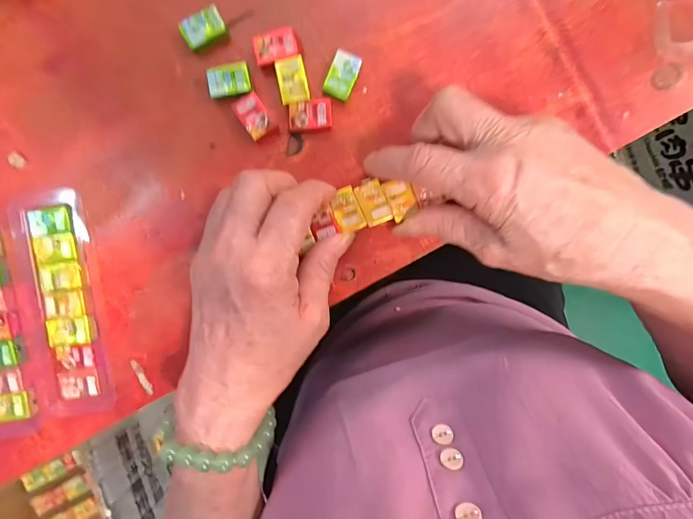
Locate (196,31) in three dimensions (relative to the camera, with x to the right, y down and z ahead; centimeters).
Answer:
(-9.0, -13.7, 22.0)

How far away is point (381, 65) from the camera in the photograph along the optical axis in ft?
0.743

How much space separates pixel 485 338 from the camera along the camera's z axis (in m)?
0.266

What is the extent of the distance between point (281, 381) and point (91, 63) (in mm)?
227

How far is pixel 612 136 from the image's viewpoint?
226 millimetres

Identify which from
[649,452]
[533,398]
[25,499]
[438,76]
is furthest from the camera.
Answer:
[25,499]

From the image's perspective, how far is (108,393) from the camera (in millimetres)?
234

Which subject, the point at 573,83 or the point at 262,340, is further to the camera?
the point at 573,83

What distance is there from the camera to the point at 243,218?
18.6cm

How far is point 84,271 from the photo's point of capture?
0.764ft

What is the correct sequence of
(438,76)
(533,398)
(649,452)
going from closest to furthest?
(649,452), (533,398), (438,76)

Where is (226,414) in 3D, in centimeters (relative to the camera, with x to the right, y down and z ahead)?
(-6.0, 7.7, 18.2)

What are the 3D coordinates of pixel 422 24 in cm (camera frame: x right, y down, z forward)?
(4.7, -14.4, 22.5)

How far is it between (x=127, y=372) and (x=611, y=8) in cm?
37.4

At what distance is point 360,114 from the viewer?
22.9 centimetres

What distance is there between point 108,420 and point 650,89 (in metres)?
0.400

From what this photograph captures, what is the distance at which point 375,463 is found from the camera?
0.671 feet

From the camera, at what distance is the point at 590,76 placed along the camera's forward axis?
226 mm

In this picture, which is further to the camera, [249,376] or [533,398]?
[533,398]

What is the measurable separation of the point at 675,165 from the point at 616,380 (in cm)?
78.1

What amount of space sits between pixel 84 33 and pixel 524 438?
13.87 inches

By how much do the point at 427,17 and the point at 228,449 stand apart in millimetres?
271

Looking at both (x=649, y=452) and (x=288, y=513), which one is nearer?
(x=649, y=452)
